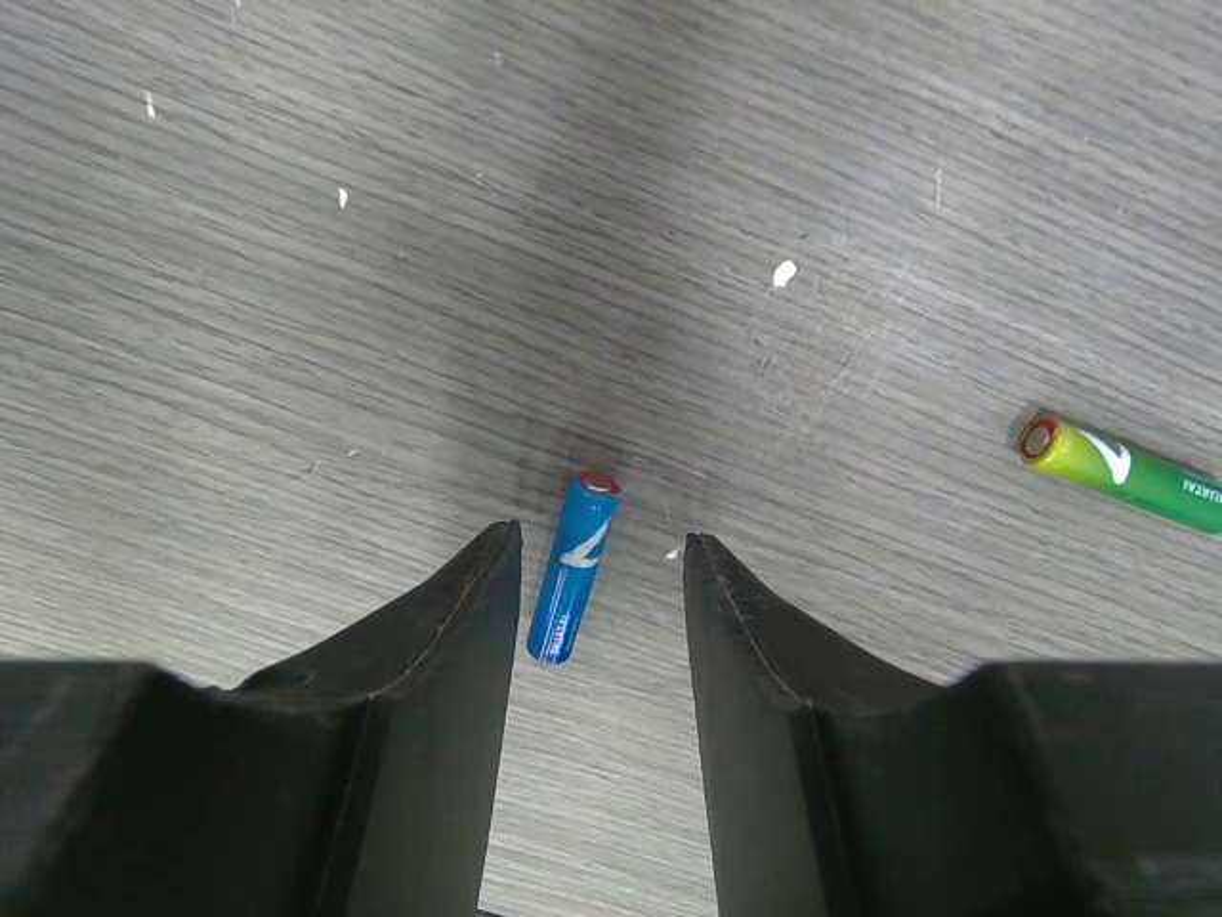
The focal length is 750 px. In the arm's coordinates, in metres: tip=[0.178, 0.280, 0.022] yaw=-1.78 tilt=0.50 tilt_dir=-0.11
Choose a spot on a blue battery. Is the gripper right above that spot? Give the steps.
Blue battery: pixel (592, 501)
Spot straight below the gripper: (599, 548)
Error right in the image: about -0.001 m
Error up in the image: about 0.010 m
Image right, in the arm's axes = (cos(yaw), sin(yaw)) = (cos(-1.78), sin(-1.78)) = (-0.208, -0.978)
Image up, in the arm's axes = (-sin(yaw), cos(yaw)) = (0.978, -0.208)
Move = error right * image right + error up * image up = -0.001 * (-0.208, -0.978) + 0.010 * (0.978, -0.208) = (0.010, -0.001) m
Target = tip + move = (0.178, 0.280) + (0.010, -0.001) = (0.188, 0.279) m
Length of the move = sqrt(0.010^2 + (-0.001)^2) = 0.010 m
Lined up (within 0.02 m)? 0.010 < 0.02, so yes
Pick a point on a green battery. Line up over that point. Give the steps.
Green battery: pixel (1062, 449)
Spot straight below the gripper: (599, 548)
Error right in the image: about 0.086 m
Error up in the image: about 0.023 m
Image right, in the arm's axes = (cos(yaw), sin(yaw)) = (cos(-1.78), sin(-1.78)) = (-0.208, -0.978)
Image up, in the arm's axes = (-sin(yaw), cos(yaw)) = (0.978, -0.208)
Move = error right * image right + error up * image up = 0.086 * (-0.208, -0.978) + 0.023 * (0.978, -0.208) = (0.005, -0.089) m
Target = tip + move = (0.178, 0.280) + (0.005, -0.089) = (0.183, 0.191) m
Length of the move = sqrt(0.005^2 + (-0.089)^2) = 0.089 m
Lined up already (within 0.02 m)? 0.089 >= 0.02, so no
